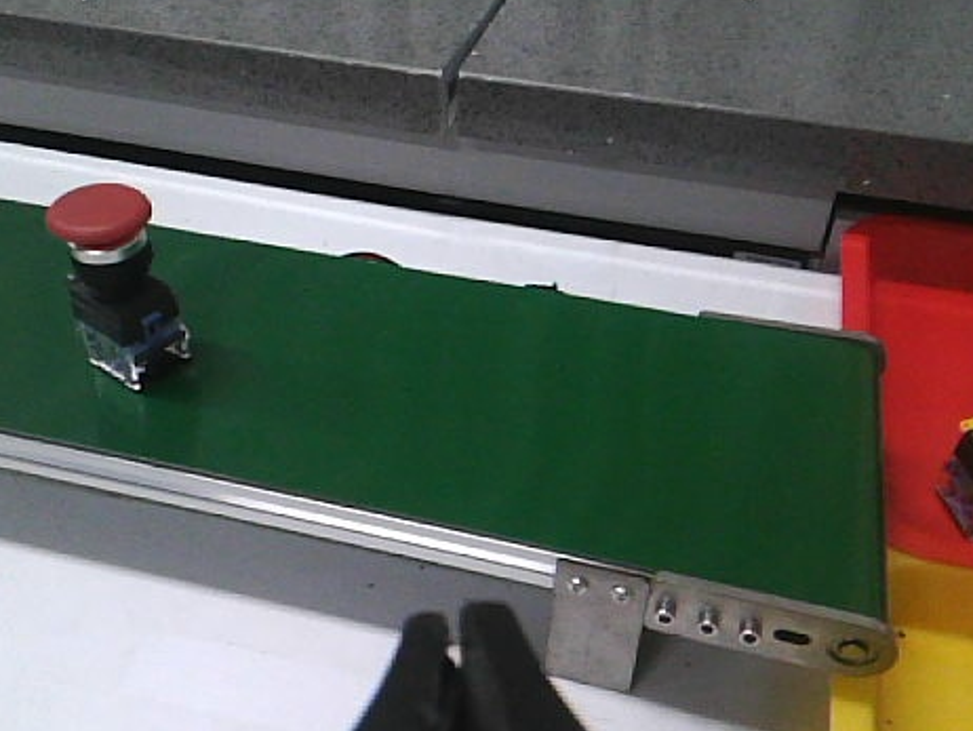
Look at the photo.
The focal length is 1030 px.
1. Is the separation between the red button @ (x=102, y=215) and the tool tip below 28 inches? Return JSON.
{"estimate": true}
